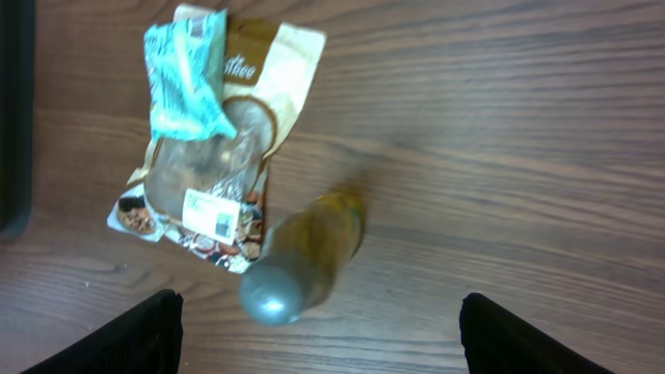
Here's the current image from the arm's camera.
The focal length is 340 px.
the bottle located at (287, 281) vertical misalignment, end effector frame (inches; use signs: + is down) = 1.0
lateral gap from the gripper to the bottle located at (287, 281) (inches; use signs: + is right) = -0.7
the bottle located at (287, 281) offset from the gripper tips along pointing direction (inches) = 1.7
